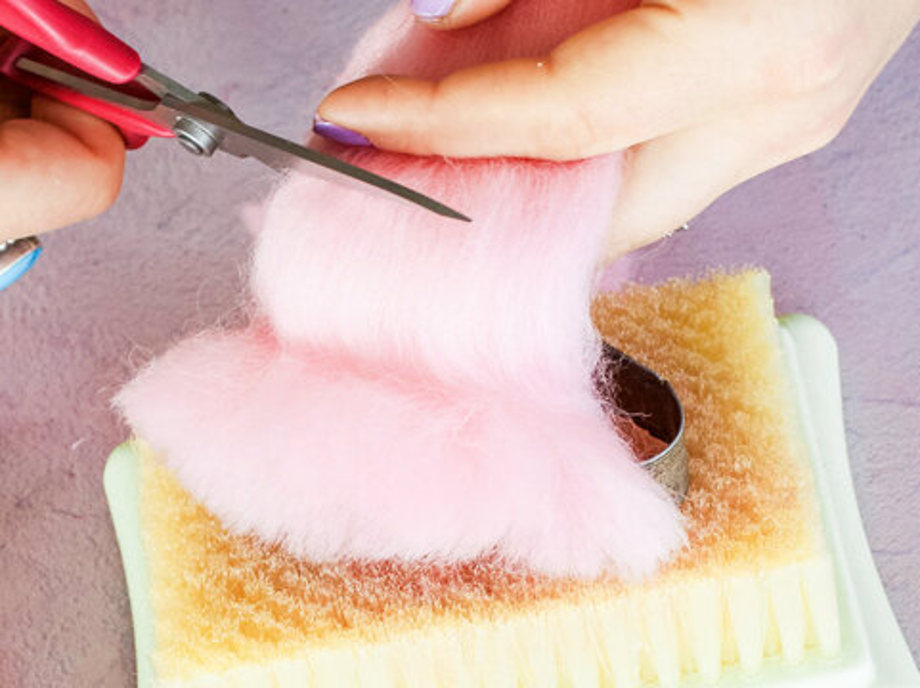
In this image, the depth of the metal cookie cutter is roughly 49 cm.
Straight-line distance, the pink wool roving seen at [429, 335] to the metal cookie cutter seen at [651, 417]: 6 cm.
The vector from the spot at pixel [855, 648] to the spot at pixel [8, 56] has a length of 21 cm.
The camera depth at the pink wool roving is 46 cm.
Taking depth into account, the spot at pixel [316, 635] and the spot at pixel [414, 522] are 3 cm apart.
